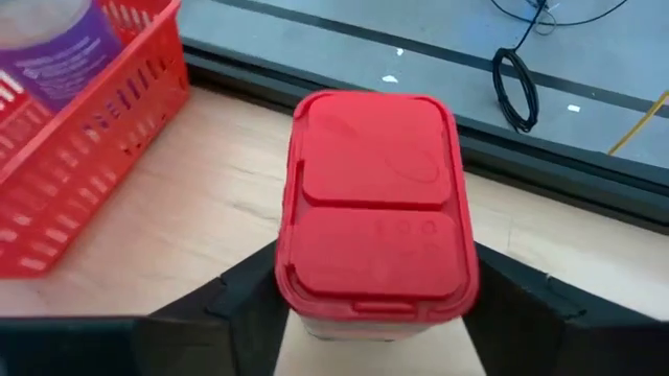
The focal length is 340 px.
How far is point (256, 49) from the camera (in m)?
1.43
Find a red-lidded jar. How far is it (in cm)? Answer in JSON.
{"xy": [373, 226], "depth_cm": 8.0}
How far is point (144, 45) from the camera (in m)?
0.15
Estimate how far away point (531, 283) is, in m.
0.07
